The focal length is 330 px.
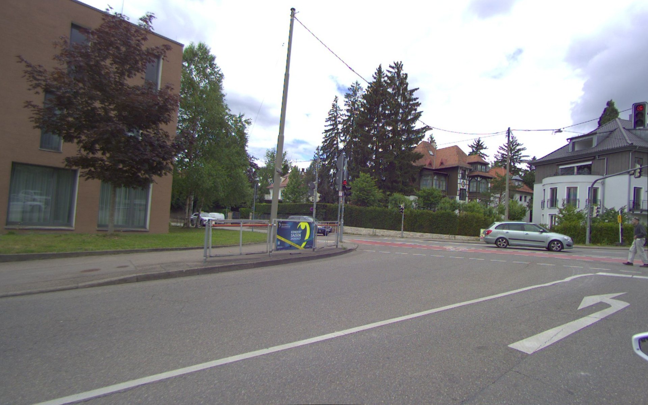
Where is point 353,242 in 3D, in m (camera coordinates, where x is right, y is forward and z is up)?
(1.33, 16.60, -1.80)

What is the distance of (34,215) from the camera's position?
1457cm

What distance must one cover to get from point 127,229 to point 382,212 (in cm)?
2493

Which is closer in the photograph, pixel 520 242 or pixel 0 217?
pixel 0 217

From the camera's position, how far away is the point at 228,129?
21908 mm

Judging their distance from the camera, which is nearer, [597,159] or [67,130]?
[67,130]

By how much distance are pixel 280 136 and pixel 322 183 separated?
48952mm

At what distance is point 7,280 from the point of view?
6.85 metres

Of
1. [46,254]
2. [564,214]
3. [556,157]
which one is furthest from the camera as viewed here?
[556,157]

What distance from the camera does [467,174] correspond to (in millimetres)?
58495

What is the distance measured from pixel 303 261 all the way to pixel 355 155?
139ft

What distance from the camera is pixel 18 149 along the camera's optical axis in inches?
540

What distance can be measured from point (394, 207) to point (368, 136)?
16145mm

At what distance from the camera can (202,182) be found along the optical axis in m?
19.2

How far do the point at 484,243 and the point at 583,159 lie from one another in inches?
1211

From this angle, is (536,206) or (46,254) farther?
(536,206)

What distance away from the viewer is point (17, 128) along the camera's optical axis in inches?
539

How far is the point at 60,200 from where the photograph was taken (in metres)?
15.3

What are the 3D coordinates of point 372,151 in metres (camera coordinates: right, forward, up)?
(6.59, 47.32, 7.31)

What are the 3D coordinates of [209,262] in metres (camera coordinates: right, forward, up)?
(-3.07, 8.71, -1.45)

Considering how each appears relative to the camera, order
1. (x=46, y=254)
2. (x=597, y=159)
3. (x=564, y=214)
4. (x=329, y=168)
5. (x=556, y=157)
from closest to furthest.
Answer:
(x=46, y=254) → (x=564, y=214) → (x=597, y=159) → (x=556, y=157) → (x=329, y=168)

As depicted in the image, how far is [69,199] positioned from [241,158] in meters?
10.7

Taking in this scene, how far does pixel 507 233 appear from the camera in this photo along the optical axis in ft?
59.5
